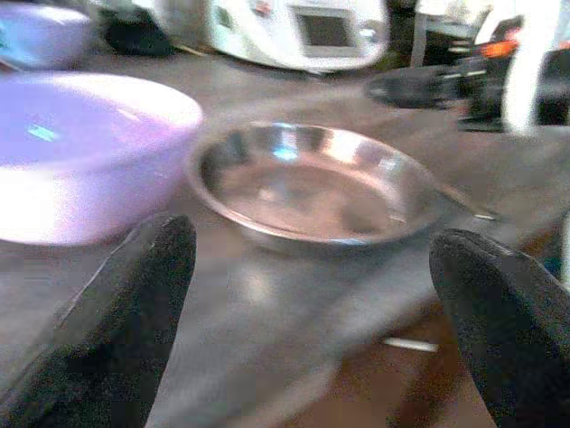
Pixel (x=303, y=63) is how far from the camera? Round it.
54 centimetres.
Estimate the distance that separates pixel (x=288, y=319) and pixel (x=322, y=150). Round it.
16 centimetres.
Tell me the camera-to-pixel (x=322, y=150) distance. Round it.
29 centimetres.
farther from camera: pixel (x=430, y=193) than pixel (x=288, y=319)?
Yes.
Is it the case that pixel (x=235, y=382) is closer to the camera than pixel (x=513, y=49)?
Yes.
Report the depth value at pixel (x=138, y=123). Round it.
24 centimetres.
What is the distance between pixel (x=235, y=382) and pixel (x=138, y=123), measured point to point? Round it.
18 centimetres.
